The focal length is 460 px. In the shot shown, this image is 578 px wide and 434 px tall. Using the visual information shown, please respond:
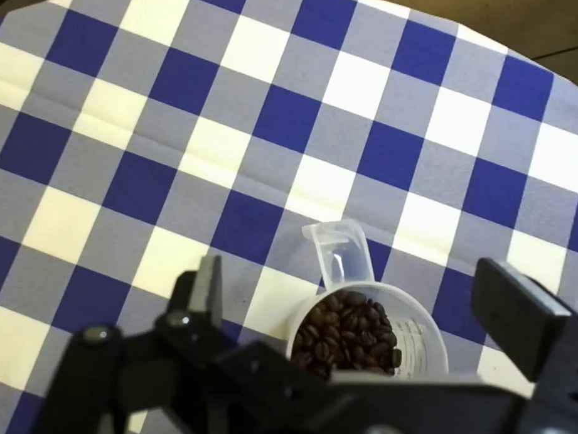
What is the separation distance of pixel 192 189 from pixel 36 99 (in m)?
0.133

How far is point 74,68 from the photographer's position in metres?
0.333

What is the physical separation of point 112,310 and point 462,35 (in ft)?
1.093

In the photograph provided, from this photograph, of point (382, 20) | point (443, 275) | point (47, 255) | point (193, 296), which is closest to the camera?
point (193, 296)

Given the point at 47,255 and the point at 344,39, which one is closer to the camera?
the point at 47,255

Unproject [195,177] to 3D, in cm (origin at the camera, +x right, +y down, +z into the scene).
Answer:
(-6.7, -2.8, 32.7)

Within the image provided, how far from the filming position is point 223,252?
320 millimetres

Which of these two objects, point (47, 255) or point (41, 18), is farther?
point (41, 18)

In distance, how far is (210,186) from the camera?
0.327 metres

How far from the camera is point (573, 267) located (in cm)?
34.5

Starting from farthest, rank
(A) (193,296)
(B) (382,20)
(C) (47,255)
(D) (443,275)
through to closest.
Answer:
(B) (382,20)
(D) (443,275)
(C) (47,255)
(A) (193,296)

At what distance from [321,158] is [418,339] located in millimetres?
145

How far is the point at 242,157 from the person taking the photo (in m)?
0.334

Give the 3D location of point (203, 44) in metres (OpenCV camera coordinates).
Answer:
(-0.065, -0.131, 0.347)

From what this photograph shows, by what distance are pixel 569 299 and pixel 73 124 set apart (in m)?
0.376

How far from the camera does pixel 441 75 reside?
36.2cm

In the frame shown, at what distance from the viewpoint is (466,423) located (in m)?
0.088

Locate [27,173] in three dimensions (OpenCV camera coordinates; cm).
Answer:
(-18.5, -3.1, 31.5)

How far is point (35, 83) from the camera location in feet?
1.074

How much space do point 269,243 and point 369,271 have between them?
9.4cm

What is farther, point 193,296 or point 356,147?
point 356,147

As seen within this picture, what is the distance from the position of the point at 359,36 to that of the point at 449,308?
0.214 metres

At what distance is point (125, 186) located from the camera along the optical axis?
321 mm
